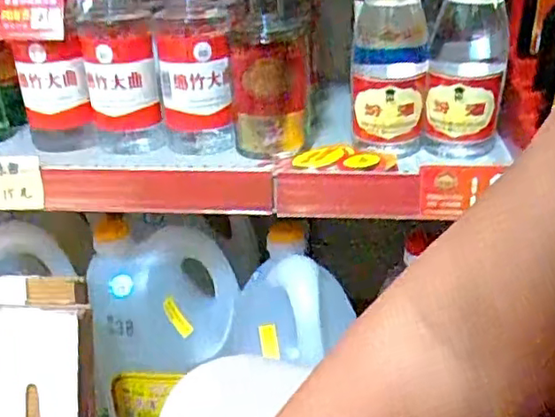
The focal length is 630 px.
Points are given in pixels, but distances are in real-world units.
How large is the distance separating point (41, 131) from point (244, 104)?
0.743 feet

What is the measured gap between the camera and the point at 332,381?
0.30m

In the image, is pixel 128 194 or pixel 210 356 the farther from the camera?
pixel 210 356

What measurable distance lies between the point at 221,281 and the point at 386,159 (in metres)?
0.24

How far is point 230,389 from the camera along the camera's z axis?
48.8 cm

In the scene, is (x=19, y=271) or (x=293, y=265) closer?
(x=293, y=265)

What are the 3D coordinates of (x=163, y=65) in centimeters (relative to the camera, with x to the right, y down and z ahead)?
(-11.5, -14.3, 64.6)

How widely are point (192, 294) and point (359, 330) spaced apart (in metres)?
0.45

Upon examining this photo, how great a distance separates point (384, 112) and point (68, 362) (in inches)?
15.83

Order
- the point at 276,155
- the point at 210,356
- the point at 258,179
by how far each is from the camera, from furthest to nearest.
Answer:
the point at 210,356 > the point at 276,155 > the point at 258,179

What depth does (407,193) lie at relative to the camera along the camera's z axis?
1.921ft

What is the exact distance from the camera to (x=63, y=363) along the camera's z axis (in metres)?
0.62

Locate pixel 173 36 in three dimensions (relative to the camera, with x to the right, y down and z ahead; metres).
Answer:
(-0.104, -0.169, 0.638)

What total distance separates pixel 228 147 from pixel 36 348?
0.29 m

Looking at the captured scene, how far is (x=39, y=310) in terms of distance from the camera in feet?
2.10

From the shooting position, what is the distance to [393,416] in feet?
0.94

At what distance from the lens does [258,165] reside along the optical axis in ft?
2.16

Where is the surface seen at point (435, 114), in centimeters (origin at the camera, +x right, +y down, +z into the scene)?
(15.8, -9.2, 63.6)

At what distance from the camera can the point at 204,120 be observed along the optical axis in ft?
2.24

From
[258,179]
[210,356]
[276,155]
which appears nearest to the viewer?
[258,179]

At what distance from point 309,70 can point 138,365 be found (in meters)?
0.39

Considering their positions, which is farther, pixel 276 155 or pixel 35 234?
pixel 35 234

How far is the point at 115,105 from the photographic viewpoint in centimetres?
67.2
